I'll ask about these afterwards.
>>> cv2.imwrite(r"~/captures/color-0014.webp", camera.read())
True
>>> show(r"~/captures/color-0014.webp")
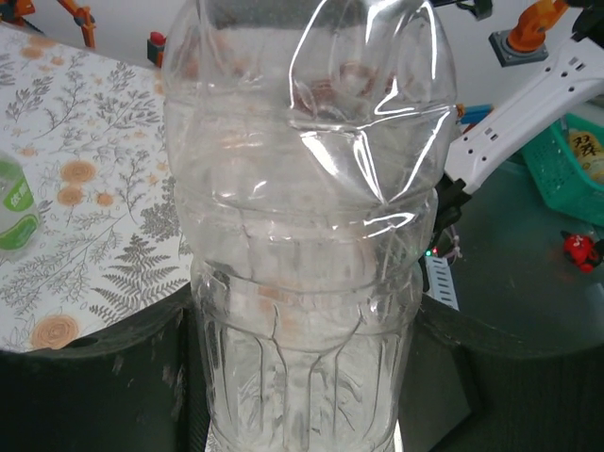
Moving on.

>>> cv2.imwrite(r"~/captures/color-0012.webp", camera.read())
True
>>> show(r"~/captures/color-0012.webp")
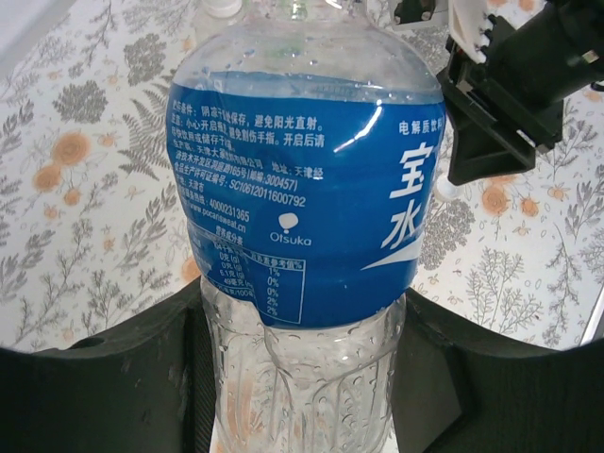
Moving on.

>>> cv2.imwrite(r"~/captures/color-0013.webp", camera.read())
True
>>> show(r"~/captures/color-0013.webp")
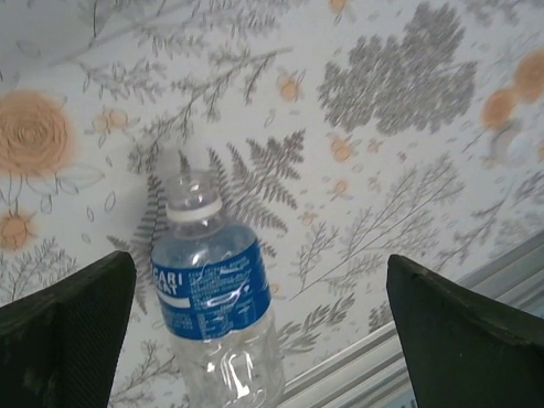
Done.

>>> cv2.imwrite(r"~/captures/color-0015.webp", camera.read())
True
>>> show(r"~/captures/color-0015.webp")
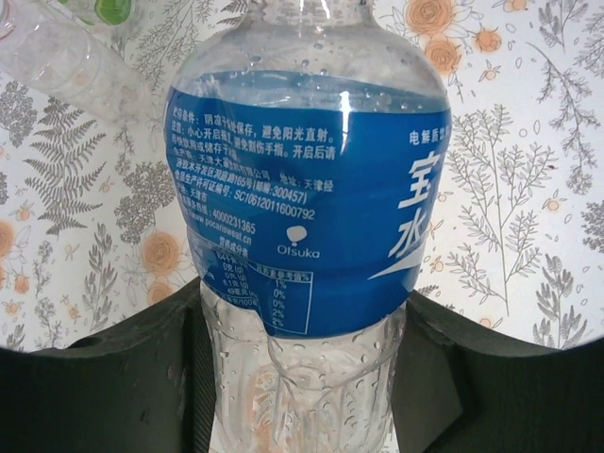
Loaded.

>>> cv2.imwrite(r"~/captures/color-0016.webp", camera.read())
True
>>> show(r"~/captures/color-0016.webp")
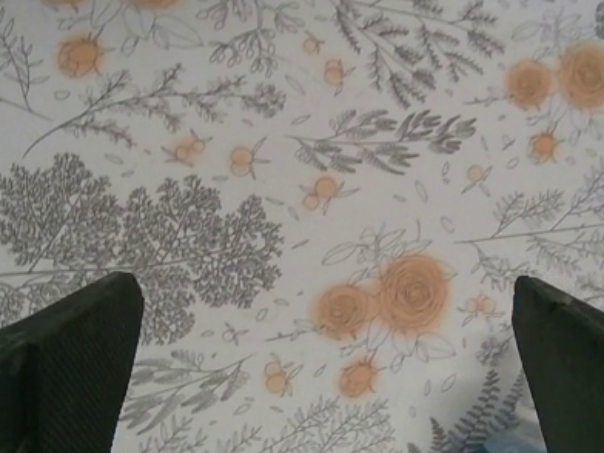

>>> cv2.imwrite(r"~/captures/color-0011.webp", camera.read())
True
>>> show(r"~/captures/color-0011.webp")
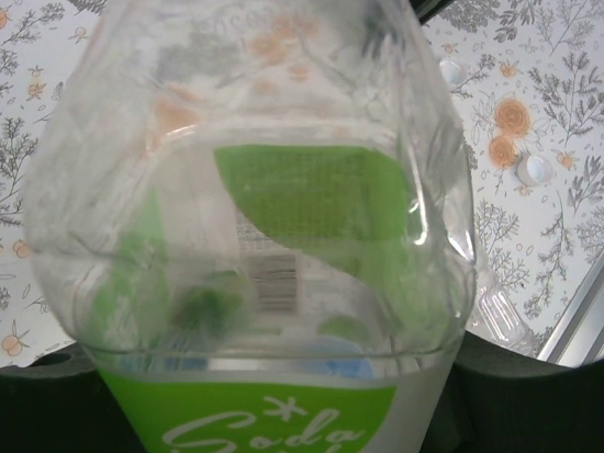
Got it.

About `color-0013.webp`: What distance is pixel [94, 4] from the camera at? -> It's roughly 21.9 centimeters from the lens.
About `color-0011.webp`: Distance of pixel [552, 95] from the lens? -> Somewhere near 45.2 centimeters.
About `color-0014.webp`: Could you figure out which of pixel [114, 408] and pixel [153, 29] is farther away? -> Pixel [153, 29] lies farther out.
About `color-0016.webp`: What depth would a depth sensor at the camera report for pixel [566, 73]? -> Around 35.8 centimeters.
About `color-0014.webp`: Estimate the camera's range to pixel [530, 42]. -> The depth is 61.2 centimeters.
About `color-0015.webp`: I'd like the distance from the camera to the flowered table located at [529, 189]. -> Its depth is about 29.2 centimeters.
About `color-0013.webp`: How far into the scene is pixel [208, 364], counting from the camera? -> Around 24.7 centimeters.
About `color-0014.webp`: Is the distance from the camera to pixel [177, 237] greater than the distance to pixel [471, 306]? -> No
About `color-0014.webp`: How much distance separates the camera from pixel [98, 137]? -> Looks like 52.2 centimeters.
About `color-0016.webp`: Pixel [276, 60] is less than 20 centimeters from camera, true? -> No
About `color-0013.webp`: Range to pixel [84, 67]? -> Around 22.6 centimeters.
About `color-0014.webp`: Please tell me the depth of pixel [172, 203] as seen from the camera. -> About 49.7 centimeters.
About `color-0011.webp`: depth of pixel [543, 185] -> Roughly 42.4 centimeters from the viewpoint.
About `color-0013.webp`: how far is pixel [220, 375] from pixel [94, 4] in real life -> Roughly 21.5 centimeters.
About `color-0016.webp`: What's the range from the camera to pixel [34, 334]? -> Roughly 10.4 centimeters.
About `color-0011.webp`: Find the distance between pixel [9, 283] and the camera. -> Its depth is about 30.5 centimeters.
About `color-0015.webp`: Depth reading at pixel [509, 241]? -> Around 29.2 centimeters.
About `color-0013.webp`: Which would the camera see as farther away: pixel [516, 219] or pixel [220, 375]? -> The more distant is pixel [516, 219].
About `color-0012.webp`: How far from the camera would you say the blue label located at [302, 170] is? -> It's 6.1 centimeters away.
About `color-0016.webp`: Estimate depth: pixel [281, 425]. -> Estimated at 32.7 centimeters.
